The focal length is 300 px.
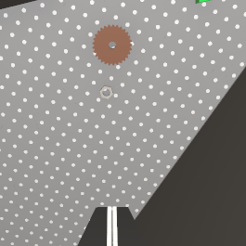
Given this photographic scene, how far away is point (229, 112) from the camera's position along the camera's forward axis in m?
0.771

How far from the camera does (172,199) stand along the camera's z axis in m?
0.807

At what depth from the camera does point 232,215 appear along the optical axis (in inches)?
22.20

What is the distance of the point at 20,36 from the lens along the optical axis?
396mm

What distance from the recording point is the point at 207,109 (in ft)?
1.426

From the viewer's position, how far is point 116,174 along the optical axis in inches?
18.16

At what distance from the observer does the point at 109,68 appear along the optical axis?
0.412m

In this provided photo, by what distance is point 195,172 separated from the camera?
771mm

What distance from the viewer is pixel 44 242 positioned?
49.6cm
